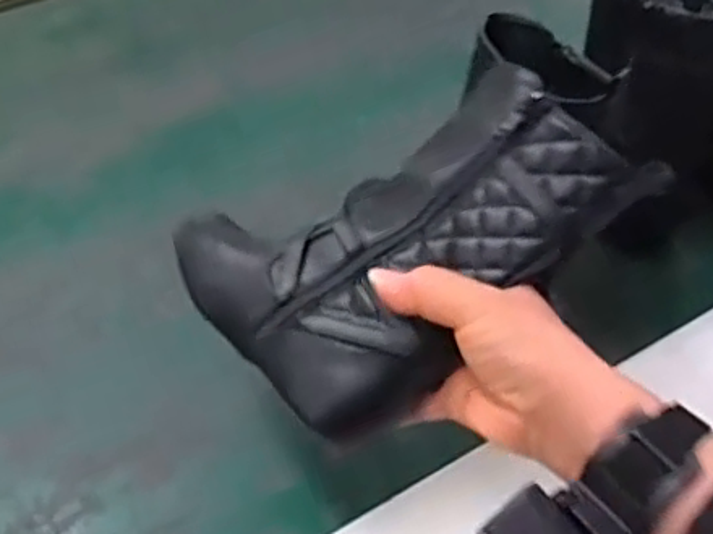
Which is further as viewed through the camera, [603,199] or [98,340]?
[98,340]

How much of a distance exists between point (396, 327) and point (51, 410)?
0.290m

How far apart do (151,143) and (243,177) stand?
4.72 inches

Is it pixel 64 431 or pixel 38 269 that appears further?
pixel 38 269

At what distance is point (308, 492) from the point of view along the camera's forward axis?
54.3cm

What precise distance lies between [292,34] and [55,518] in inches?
24.80

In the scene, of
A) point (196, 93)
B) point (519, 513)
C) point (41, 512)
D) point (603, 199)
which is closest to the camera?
point (519, 513)

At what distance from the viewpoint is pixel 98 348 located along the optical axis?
2.159 feet

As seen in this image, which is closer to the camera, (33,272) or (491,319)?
(491,319)

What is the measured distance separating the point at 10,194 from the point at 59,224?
8.1 cm

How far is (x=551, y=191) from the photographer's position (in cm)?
44.6

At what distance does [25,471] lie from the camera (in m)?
0.588

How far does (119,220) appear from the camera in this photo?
754 mm

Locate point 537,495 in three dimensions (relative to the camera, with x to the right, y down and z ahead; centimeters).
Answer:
(7.5, 9.5, 38.7)

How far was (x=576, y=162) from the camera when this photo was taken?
0.436m

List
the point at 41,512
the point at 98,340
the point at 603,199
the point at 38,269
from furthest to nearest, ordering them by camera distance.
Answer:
the point at 38,269 → the point at 98,340 → the point at 41,512 → the point at 603,199

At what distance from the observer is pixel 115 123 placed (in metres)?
0.886

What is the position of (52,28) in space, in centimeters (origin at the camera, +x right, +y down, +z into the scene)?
(-33.9, -26.7, 103.9)

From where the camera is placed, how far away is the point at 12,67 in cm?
98.9

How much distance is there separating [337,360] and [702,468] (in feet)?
0.570

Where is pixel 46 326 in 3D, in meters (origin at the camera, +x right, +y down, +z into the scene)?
(-0.227, 0.043, 0.680)

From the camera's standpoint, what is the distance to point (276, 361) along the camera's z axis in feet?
1.529

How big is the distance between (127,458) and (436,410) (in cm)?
22.6
